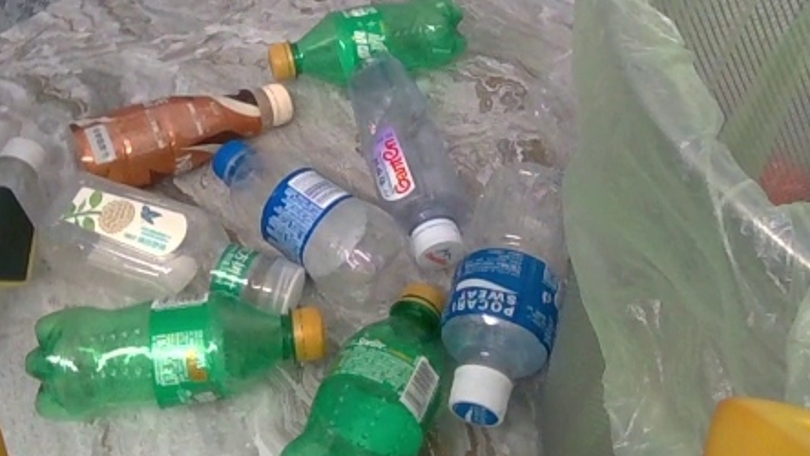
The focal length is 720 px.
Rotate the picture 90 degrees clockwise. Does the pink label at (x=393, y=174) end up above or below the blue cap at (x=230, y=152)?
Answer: below
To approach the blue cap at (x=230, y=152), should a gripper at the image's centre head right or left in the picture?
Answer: left
